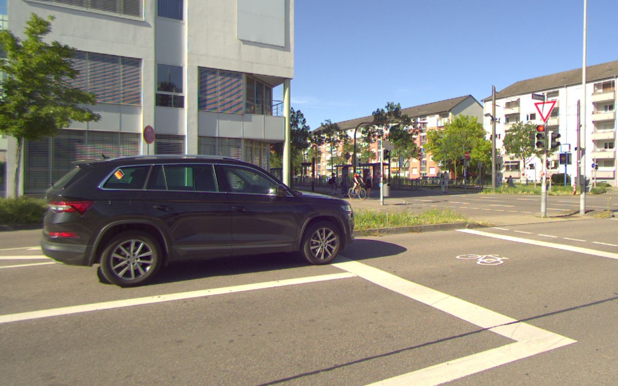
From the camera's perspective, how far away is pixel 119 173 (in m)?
5.93

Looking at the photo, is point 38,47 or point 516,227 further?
point 38,47

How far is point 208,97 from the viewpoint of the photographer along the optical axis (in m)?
23.4

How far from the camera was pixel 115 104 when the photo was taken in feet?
69.9

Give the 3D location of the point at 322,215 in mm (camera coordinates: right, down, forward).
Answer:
(240, 366, 7289)

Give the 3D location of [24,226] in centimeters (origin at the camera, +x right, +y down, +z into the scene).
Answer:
(-789, 87, 1285)

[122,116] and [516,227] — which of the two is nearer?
[516,227]

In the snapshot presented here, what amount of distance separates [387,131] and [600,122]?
3636 centimetres

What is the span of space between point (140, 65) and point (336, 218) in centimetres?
1789

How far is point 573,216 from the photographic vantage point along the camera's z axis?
13888mm

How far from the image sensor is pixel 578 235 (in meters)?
9.81

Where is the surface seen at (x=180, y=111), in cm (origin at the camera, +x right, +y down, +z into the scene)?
(-651, -401, 2264)

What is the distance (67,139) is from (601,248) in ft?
69.4

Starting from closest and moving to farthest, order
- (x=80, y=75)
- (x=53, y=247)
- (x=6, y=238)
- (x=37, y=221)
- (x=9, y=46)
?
(x=53, y=247) < (x=6, y=238) < (x=37, y=221) < (x=9, y=46) < (x=80, y=75)

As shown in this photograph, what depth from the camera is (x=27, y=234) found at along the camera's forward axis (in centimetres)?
1066

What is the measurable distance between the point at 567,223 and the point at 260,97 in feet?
62.0

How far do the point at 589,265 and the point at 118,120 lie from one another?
20.5 metres

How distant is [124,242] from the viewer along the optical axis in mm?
5883

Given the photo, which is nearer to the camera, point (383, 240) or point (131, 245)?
point (131, 245)

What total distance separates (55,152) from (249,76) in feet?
36.4

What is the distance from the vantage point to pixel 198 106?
909 inches

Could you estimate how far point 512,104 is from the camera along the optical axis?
70.4m

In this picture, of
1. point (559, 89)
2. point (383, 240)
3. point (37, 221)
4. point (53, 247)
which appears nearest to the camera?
point (53, 247)
